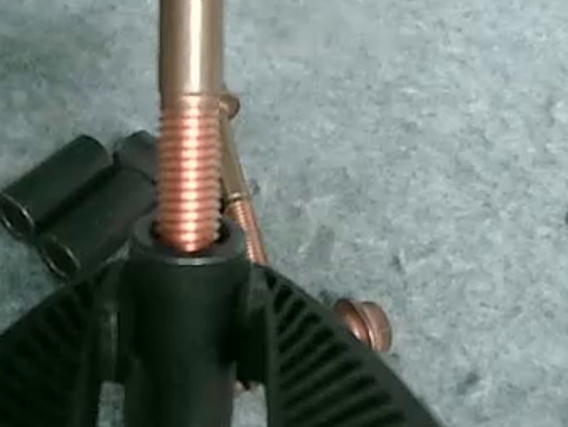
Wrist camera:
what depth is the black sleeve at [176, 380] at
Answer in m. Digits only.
0.118
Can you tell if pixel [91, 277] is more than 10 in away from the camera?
no
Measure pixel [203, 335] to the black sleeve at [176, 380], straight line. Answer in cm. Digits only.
0.8
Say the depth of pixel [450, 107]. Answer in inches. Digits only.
12.0
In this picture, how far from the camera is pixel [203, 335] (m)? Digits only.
0.116
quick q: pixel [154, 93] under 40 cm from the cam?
yes
